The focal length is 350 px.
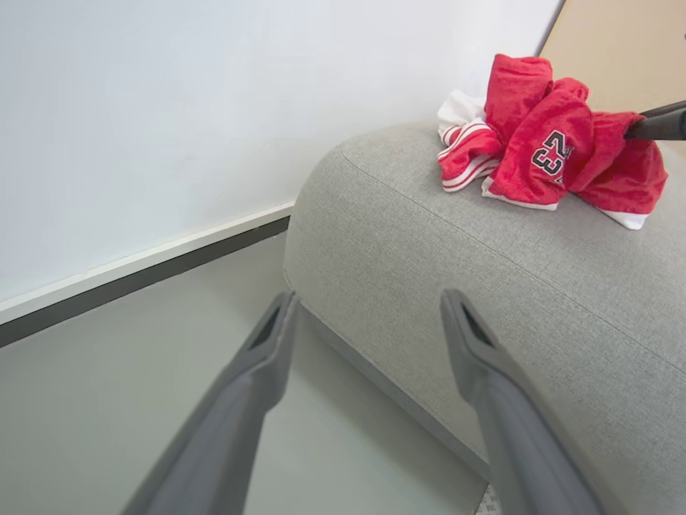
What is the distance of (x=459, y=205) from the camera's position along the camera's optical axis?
0.35 metres

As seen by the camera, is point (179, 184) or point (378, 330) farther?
point (179, 184)

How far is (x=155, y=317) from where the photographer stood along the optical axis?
534mm

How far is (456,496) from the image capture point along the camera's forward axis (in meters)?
0.44

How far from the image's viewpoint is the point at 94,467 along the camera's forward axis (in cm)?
38.3

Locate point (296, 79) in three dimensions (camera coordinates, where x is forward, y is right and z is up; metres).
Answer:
(0.572, -0.076, 0.295)

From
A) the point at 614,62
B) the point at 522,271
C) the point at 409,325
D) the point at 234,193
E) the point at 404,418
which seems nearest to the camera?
the point at 522,271

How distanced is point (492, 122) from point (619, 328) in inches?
9.15

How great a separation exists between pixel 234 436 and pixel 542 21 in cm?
149.7

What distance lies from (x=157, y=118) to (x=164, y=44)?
0.288 ft

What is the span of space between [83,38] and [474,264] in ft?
1.45

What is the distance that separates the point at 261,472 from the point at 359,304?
0.740 feet

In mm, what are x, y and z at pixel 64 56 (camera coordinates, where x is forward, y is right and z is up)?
(335, -273, 197)

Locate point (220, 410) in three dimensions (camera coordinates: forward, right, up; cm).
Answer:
(6.7, -2.3, -2.8)

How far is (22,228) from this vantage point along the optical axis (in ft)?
1.31

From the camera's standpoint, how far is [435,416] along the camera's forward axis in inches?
16.46

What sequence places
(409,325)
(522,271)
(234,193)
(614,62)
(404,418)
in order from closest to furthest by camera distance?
(522,271) < (409,325) < (404,418) < (234,193) < (614,62)

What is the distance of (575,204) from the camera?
1.186ft

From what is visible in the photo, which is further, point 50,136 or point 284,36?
point 284,36

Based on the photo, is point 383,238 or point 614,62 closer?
point 383,238

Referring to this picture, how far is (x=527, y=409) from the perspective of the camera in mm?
62

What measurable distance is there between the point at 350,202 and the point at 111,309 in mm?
403

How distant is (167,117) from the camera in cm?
45.2
